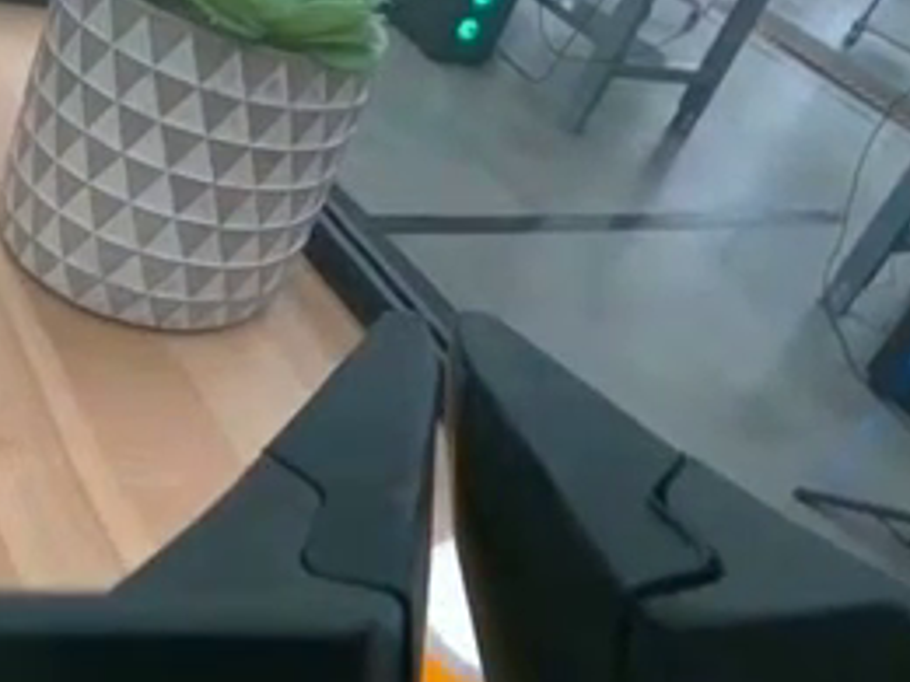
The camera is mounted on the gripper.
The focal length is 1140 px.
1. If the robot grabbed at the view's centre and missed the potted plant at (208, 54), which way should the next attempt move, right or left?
left
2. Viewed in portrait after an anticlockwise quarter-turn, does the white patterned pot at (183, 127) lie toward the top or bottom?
bottom
